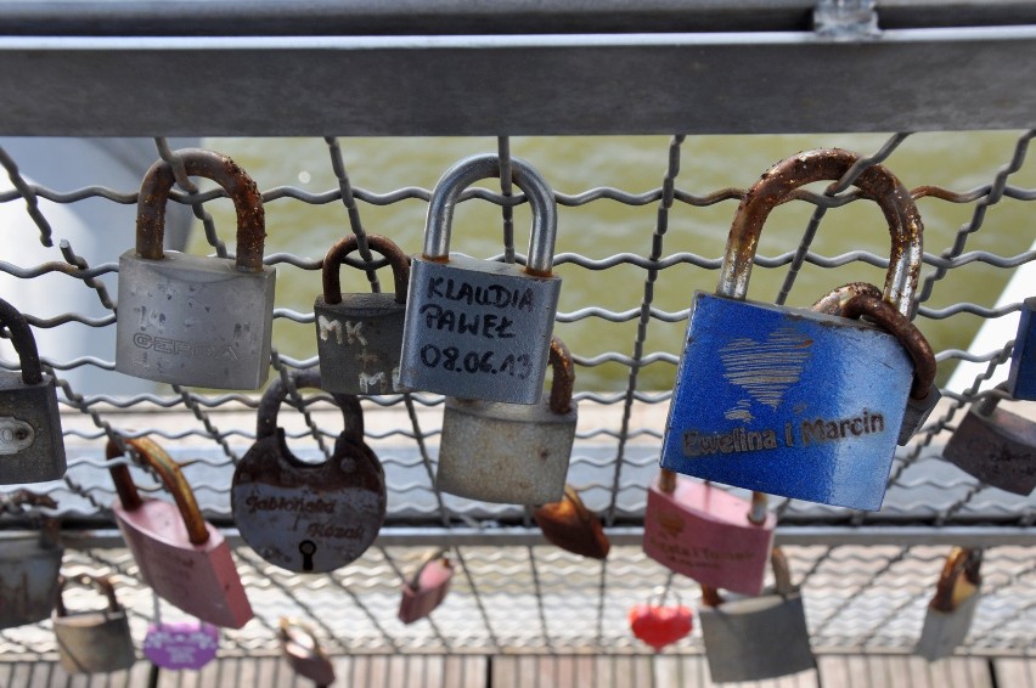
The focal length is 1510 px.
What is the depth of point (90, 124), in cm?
37.7
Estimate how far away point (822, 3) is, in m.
0.356
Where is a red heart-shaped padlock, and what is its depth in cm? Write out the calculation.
Location: (659, 624)
Opposite edges: (630, 622), (691, 625)
Span in the image = √((691 − 630)² + (625 − 622)²) = 61 px
Actual span ≈ 2.9 cm
Depth = focal length × actual span ÷ span in the image = 1510 × 2.9 ÷ 61 = 71.8 cm
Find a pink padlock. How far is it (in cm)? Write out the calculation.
Location: (178, 542)
Opposite edges: (114, 443), (231, 627)
Span in the image = √((231 − 114)² + (627 − 443)²) = 218 px
Actual span ≈ 7.8 cm
Depth = focal length × actual span ÷ span in the image = 1510 × 7.8 ÷ 218 = 54.0 cm
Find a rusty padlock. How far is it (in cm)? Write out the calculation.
Location: (196, 289)
Opposite edges: (193, 384), (201, 151)
Span in the image = √((201 − 193)² + (384 − 151)²) = 233 px
Actual span ≈ 6.3 cm
Depth = focal length × actual span ÷ span in the image = 1510 × 6.3 ÷ 233 = 40.8 cm
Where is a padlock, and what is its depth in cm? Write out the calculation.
Location: (795, 364)
Opposite edges: (764, 490), (846, 152)
Span in the image = √((846 − 764)² + (490 − 152)²) = 348 px
Actual span ≈ 8.9 cm
Depth = focal length × actual span ÷ span in the image = 1510 × 8.9 ÷ 348 = 38.6 cm
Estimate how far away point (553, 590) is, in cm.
77.2
